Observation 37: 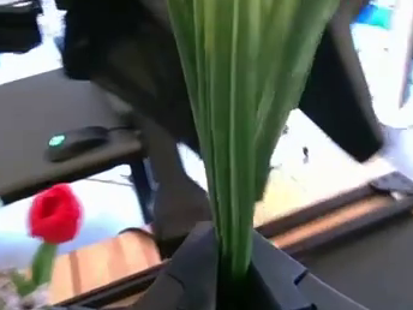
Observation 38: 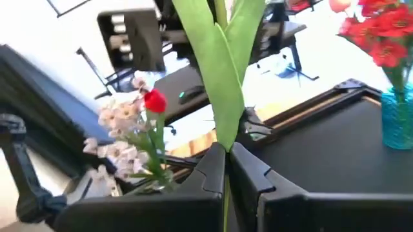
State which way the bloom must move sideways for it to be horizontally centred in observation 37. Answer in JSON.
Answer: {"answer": "right"}
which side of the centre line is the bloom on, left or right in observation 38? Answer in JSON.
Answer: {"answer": "right"}
